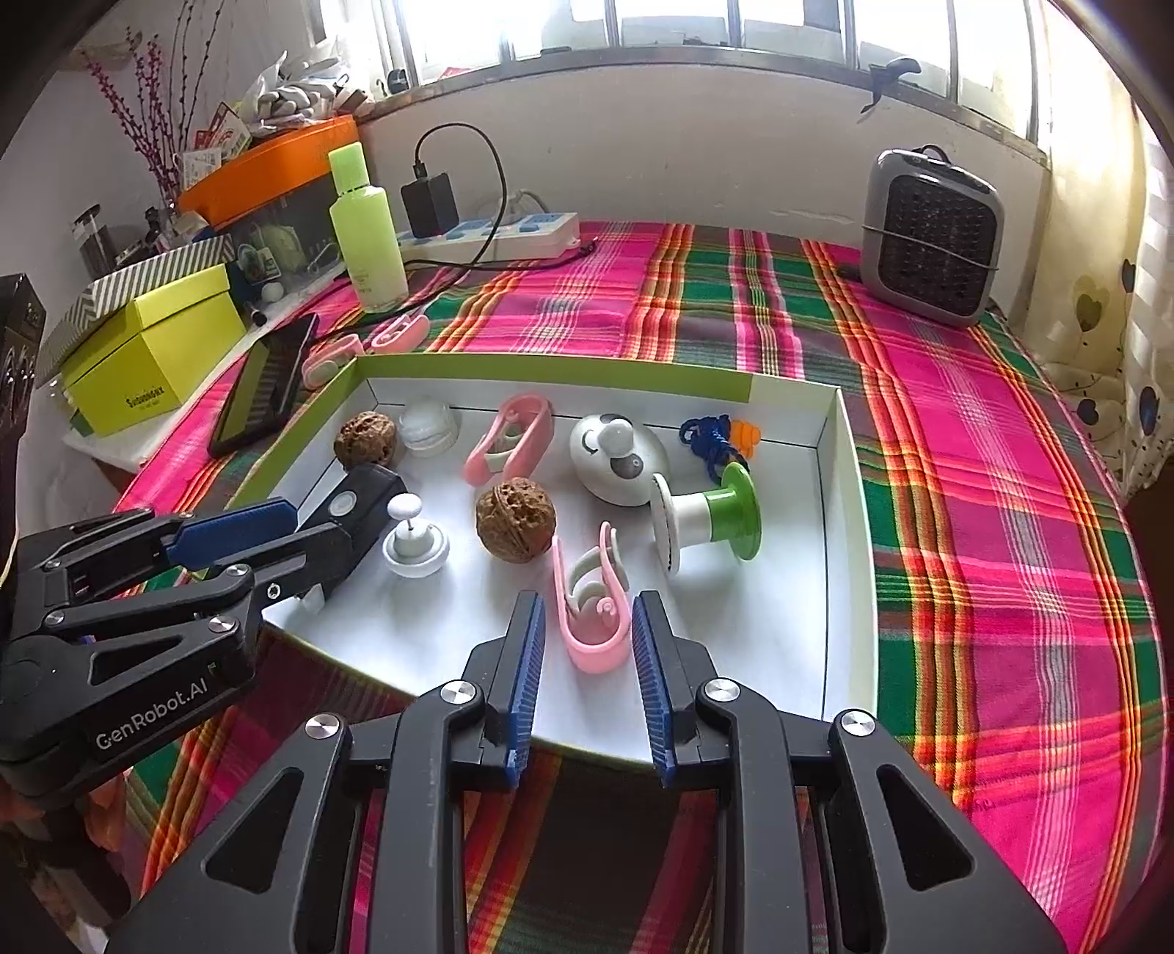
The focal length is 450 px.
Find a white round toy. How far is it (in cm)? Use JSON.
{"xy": [617, 455], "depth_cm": 16.6}
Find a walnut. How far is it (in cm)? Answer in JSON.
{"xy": [515, 511], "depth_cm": 15.1}
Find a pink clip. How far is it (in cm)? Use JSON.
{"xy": [511, 448], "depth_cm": 19.2}
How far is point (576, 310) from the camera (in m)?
0.285
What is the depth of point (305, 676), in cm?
14.0
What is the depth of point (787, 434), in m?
0.181
